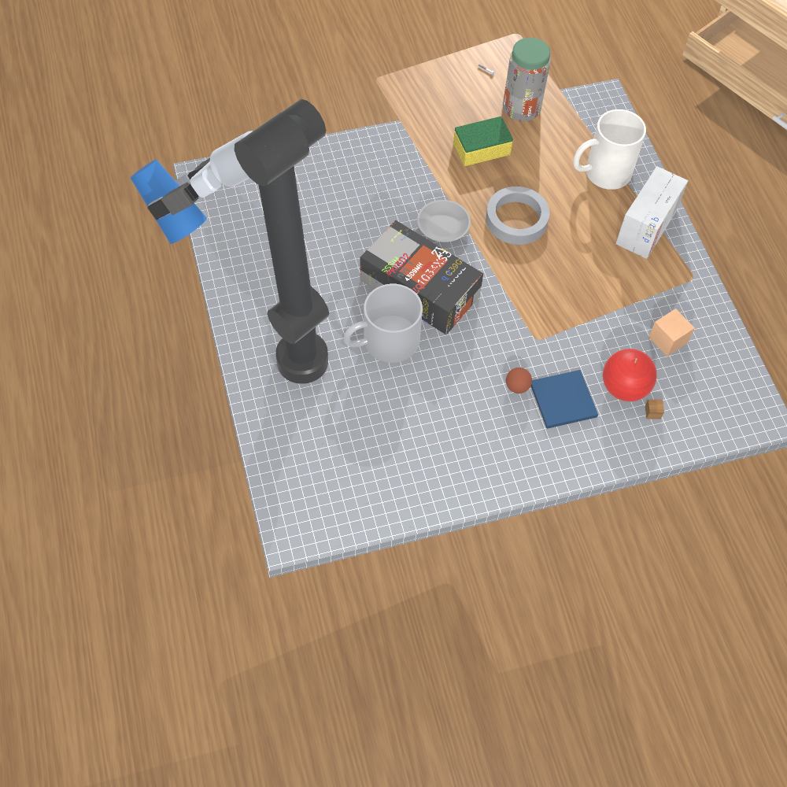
> Ignore everything else; how wide is the cube at x=671, y=332? Use centimeters. Roughly is fine.
6
> Ignore everything else; how wide is the box at x=651, y=212? Use centimeters. Roughly is fine.
6
> Ignore everything else; how wide is the jar? Use centimeters. Roughly is fine.
7
> how big is the box at x=651, y=212 lengthwise
Use centimeters. Roughly is fine.
14
> wondering how long the jar is
Use centimeters. Roughly is fine.
14
> Give the depth of the jar relative to the camera. Use centimeters. Roughly is fine.
187
